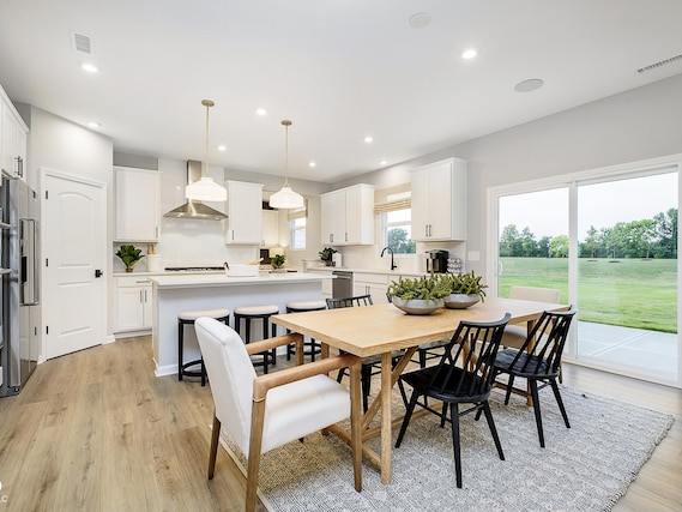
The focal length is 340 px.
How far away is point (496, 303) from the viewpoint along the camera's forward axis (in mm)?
2863

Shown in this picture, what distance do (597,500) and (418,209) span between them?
393 cm

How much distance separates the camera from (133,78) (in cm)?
304

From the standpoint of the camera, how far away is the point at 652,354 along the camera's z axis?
3340 mm

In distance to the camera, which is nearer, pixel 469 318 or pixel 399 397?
pixel 469 318

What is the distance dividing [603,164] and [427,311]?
9.06ft

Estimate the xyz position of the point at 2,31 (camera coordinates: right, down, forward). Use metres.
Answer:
(-2.42, -1.60, 2.41)

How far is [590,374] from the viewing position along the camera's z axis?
3.42m

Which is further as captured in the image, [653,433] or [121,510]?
[653,433]

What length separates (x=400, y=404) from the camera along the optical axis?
105 inches

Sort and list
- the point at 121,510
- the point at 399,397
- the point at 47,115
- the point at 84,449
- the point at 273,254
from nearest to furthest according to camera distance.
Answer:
the point at 121,510, the point at 84,449, the point at 399,397, the point at 47,115, the point at 273,254

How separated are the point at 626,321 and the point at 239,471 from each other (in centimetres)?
386

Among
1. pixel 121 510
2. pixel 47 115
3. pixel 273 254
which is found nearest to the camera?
pixel 121 510

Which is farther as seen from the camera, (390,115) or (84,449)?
(390,115)

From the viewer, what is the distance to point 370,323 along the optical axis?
6.83 ft

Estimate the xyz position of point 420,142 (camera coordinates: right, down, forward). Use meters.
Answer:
(1.10, -1.59, 4.81)

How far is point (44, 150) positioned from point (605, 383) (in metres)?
6.21

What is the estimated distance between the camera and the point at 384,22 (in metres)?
2.33

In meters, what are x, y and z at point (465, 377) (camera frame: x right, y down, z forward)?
(0.69, 0.67, 1.92)

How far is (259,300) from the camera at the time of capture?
3.82 m

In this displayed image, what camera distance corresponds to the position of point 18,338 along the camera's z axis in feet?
9.20

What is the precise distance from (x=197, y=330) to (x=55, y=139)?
3.77 meters

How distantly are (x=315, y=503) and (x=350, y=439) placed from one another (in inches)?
15.1
